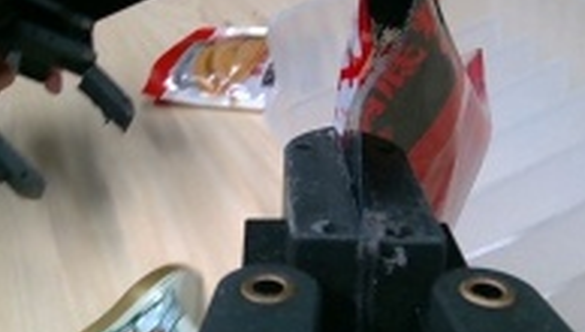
Q1. So how far is the surface at (236, 303) from the surface at (125, 236)? Use centimeters.
A1. Just about 32.4 centimeters.

Q2. Could you check which is nearer to the camera, the surface at (125, 236) or the surface at (327, 176)?
A2. The surface at (327, 176), by the look of it.

Q3. What's the depth of the surface at (471, 282) in this frame? Use centimeters.
A3. Depth: 7.2 centimeters.

Q4. What is the distance between the camera and the surface at (390, 279)? Use centimeters.
A4. That's 7.6 centimeters.

Q5. Tell me if the surface at (182, 52) is beyond 20 centimeters from the camera. Reply YES or NO.
A5. YES

Q6. Estimate the distance that separates the surface at (471, 282) and the surface at (390, 279). Use centimeters.
A6. ~0.9 centimeters

Q7. Need depth of the surface at (236, 303) from the camera. Use centimeters.
A7. Maybe 6.9 centimeters.

Q8. Distance of the surface at (306, 40) from the lens? Use centimeters.
A8. The camera is 35.3 centimeters from the surface at (306, 40).

